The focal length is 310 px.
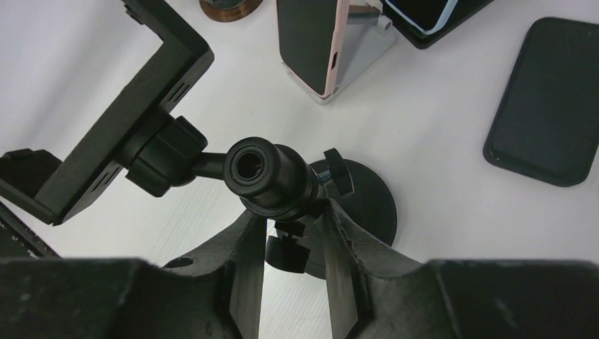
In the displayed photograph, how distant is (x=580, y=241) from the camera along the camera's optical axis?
0.24 meters

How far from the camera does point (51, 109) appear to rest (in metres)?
0.42

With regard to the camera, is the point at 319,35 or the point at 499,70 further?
the point at 499,70

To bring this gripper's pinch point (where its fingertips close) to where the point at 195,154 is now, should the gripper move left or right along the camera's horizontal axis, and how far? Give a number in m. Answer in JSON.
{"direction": "left", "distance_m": 0.032}

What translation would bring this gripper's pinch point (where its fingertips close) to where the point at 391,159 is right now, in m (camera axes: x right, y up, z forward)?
(0.091, 0.028, 0.141)

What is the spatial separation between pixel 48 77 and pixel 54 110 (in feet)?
0.20

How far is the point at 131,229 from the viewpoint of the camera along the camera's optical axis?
13.37 inches

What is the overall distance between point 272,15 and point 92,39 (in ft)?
0.89

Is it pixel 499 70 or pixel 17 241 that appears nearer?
pixel 499 70

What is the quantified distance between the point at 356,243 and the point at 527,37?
311 mm

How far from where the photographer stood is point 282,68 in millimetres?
346

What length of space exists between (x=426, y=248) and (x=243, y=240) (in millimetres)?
220

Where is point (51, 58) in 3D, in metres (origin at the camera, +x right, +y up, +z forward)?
(-0.360, 0.164, 0.443)

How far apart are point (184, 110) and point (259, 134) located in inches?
4.11

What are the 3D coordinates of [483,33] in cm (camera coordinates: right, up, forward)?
(18.4, 13.6, 30.1)

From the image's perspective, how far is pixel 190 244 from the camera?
318 mm

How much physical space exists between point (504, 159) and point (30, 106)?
587mm

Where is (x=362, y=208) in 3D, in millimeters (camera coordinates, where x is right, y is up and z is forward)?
(58, -34, 276)

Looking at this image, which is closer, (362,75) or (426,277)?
(426,277)

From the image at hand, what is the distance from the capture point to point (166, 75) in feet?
0.28

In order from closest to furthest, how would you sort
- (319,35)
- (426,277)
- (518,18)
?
(426,277)
(319,35)
(518,18)

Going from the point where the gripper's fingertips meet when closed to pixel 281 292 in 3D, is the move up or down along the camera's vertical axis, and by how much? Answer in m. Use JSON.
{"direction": "down", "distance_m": 0.097}

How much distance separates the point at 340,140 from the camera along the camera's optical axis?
0.31 m

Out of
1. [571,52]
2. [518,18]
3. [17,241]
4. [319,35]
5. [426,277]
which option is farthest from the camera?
[17,241]

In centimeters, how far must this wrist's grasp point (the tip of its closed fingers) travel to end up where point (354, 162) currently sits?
15.3

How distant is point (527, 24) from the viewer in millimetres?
293

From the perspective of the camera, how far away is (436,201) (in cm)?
27.2
